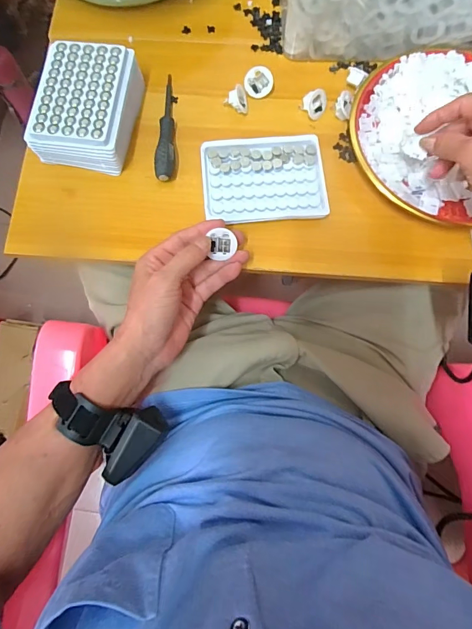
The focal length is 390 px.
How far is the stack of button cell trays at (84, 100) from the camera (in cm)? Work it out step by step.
Edges: (104, 44), (69, 166)
True size parallel to the image plane ≈ 14.5 cm
Size in the image = √((104 - 69)² + (166 - 44)²) = 127 px
Depth = focal length × true size / size in the image = 390 × 14.5 / 127 = 44.5 cm
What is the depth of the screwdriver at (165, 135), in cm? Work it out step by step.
Edges: (168, 76), (167, 182)
True size parallel to the image plane ≈ 12.4 cm
Size in the image = √((168 - 167)² + (182 - 76)²) = 106 px
Depth = focal length × true size / size in the image = 390 × 12.4 / 106 = 45.6 cm
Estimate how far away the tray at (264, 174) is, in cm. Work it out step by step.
Edges: (201, 177), (325, 177)
True size parallel to the image plane ≈ 13.9 cm
Size in the image = 325 - 201 = 124 px
Depth = focal length × true size / size in the image = 390 × 13.9 / 124 = 43.7 cm
